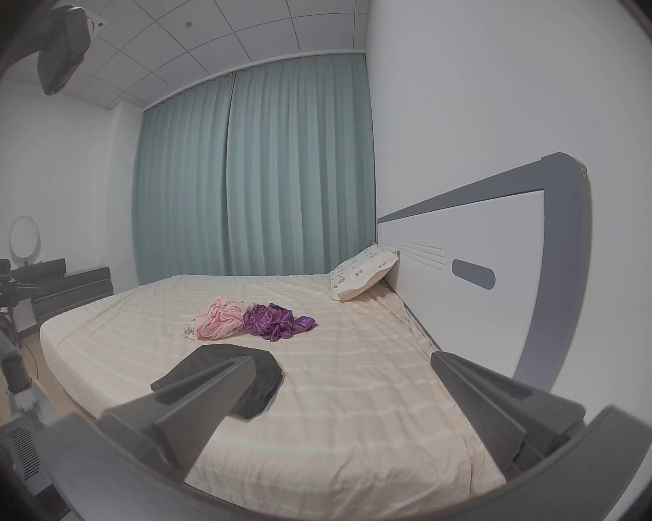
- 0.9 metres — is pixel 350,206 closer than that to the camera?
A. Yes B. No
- B
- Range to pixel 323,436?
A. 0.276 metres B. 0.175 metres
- A
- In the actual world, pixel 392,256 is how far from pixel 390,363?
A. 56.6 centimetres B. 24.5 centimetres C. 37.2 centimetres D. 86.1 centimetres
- A
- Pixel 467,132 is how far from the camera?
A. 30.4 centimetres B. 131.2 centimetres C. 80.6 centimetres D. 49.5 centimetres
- A
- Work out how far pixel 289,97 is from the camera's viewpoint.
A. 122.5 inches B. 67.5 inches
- B
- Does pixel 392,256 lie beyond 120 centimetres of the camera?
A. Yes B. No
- B
